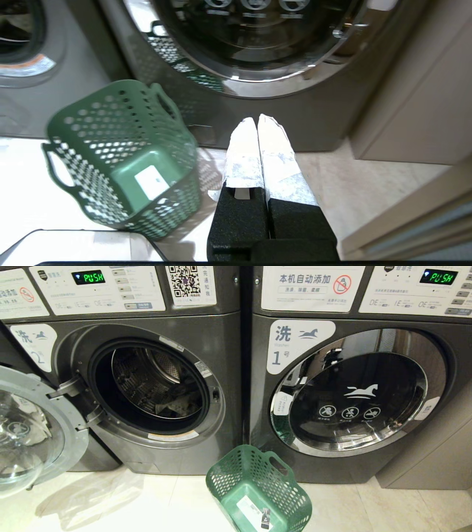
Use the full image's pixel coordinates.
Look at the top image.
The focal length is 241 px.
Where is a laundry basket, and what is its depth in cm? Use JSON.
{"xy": [121, 155], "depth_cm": 82.3}
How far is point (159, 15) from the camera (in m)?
0.485
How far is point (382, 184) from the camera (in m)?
0.809
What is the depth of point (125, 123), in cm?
77.2
